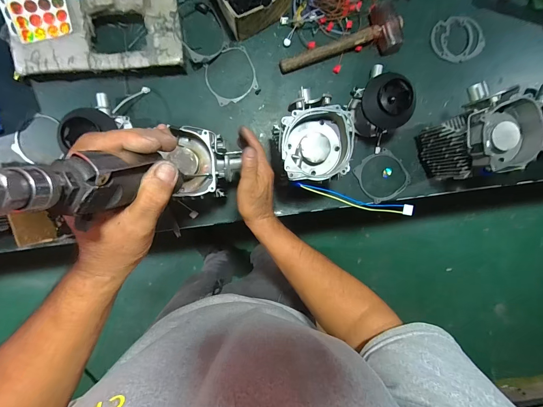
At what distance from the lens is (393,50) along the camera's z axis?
65.5 centimetres

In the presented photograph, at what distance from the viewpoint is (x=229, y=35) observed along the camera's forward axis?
63.9cm

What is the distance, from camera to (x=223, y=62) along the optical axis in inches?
25.47

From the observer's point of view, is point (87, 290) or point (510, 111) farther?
point (510, 111)

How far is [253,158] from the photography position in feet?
1.406

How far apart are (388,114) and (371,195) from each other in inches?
8.09

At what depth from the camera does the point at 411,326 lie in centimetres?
32.0

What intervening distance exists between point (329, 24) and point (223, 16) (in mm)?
241

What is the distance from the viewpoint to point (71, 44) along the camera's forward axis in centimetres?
56.5

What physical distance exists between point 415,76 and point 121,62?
65.4 cm

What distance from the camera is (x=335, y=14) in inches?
24.78

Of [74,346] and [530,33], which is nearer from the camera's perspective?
[74,346]

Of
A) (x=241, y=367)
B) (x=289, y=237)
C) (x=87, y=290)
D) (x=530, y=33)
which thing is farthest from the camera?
(x=530, y=33)

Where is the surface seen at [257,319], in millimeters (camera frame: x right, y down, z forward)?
(-16, 130, 315)

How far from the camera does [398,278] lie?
4.772 feet

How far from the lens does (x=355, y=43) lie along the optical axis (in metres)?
0.629

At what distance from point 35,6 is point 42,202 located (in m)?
0.657

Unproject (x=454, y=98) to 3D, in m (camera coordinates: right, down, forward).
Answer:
(0.448, -0.256, 0.686)

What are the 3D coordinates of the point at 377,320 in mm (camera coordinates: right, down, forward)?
(134, 148, 355)

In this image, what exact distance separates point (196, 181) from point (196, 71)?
0.313m

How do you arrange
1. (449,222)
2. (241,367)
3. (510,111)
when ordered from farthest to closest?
(449,222) > (510,111) > (241,367)

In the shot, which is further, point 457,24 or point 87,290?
point 457,24

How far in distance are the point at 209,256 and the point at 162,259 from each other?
32.3cm
